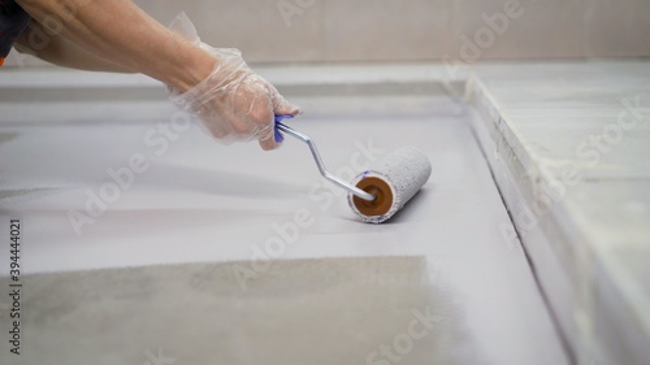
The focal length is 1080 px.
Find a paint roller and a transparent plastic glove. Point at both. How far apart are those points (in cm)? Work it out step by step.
Paint roller: at (376, 179), depth ~ 103.9 cm
Transparent plastic glove: at (232, 96), depth ~ 104.8 cm
Difference across the image ~ 16.1 cm
Depth difference = 104.8 - 103.9 = 0.9 cm
Total distance = sqrt(difference across the image**2 + depth difference**2) = sqrt(16.1**2 + 0.9**2) = 16.1 cm
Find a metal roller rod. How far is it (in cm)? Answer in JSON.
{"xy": [323, 165], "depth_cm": 107.1}
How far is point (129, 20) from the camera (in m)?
0.994
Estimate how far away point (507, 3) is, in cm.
153.0
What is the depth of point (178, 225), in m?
1.051
